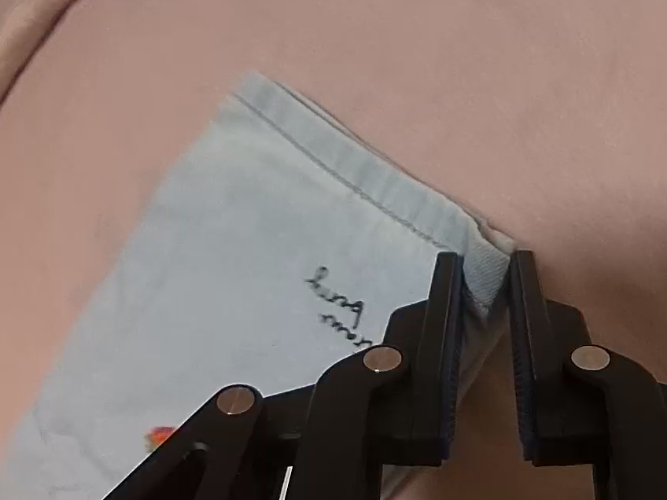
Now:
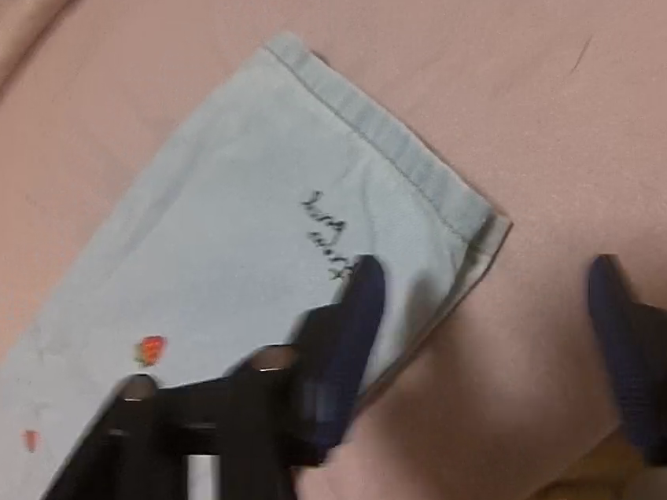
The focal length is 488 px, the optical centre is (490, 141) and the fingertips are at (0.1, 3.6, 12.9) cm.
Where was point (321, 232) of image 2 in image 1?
[337, 315]
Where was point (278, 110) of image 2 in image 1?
[265, 172]
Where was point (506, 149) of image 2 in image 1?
[540, 192]
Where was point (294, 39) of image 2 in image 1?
[271, 85]
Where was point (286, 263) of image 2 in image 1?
[306, 350]
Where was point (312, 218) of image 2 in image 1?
[322, 298]
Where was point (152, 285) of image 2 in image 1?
[154, 370]
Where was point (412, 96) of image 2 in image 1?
[422, 141]
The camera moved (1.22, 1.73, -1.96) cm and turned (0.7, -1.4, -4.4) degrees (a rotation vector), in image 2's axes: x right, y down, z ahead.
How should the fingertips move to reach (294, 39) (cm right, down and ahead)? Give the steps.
Same point in image 1: (271, 85)
Lens distortion: too large to triangulate
Depth by eye ≈ 22.4 cm
Right of the camera ≈ -9.7 cm
Down from the camera ≈ -5.0 cm
From the fingertips = (right, down, depth) - fingertips = (-9.7, -5.0, 22.4) - (0.1, 3.6, 12.9) = (-9.8, -8.6, 9.5) cm
If I closed now, would that point be between the fingertips? no
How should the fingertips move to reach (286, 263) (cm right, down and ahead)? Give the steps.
Same point in image 1: (306, 350)
Lens distortion: too large to triangulate
Depth by eye ≈ 16.0 cm
Right of the camera ≈ -7.3 cm
Down from the camera ≈ 4.4 cm
From the fingertips = (right, down, depth) - fingertips = (-7.3, 4.4, 16.0) - (0.1, 3.6, 12.9) = (-7.4, 0.8, 3.1) cm
If I closed now, would that point be between the fingertips? no
